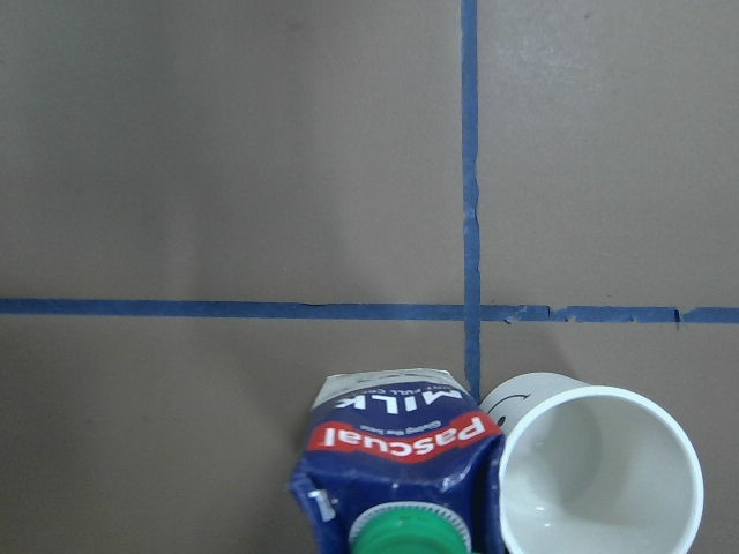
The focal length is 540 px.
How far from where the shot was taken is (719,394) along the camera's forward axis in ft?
1.071

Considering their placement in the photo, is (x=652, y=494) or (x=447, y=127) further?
(x=447, y=127)

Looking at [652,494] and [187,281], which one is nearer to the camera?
[652,494]

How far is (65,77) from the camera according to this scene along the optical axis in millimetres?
331

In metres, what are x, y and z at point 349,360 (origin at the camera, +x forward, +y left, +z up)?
(0.326, 0.013, -0.049)

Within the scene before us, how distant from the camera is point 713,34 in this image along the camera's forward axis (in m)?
0.337

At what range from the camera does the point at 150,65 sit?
0.331 m

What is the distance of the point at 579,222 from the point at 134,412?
11.55 inches

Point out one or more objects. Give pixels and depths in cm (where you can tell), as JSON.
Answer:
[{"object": "cup", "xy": [601, 480], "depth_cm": 30.1}, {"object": "carton", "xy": [393, 462]}]

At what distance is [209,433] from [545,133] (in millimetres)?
275

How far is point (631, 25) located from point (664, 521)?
0.288 metres

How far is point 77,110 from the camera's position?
1.082 ft

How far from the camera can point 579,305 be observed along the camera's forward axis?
32.8 centimetres

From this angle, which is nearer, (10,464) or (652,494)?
(652,494)

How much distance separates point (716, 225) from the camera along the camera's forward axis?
33.1 centimetres

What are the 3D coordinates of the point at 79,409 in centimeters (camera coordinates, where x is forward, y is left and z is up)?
(32.2, 17.5, -7.7)

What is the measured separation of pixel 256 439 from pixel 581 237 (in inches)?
9.14

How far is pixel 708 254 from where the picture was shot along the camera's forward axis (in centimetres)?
33.0
